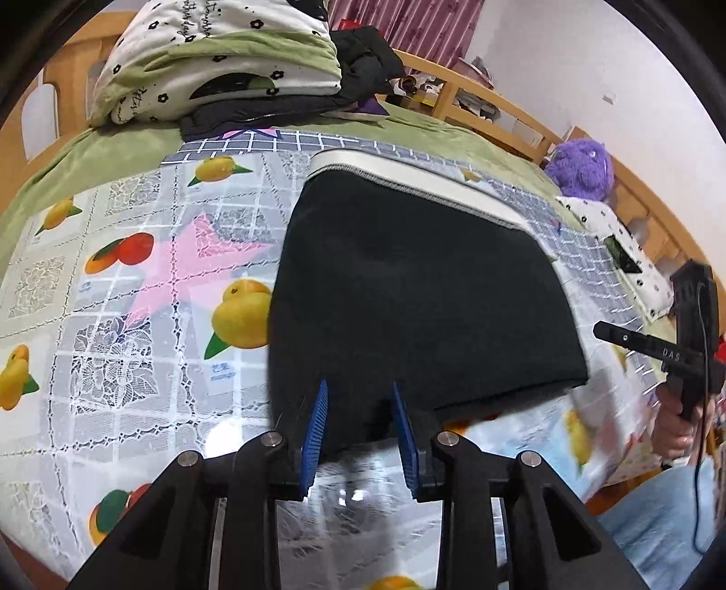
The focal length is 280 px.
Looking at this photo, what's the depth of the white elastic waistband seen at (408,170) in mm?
278 millimeters.
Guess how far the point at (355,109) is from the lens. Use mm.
587 millimeters.
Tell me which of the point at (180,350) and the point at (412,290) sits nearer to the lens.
The point at (180,350).
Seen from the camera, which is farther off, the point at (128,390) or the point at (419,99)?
The point at (419,99).
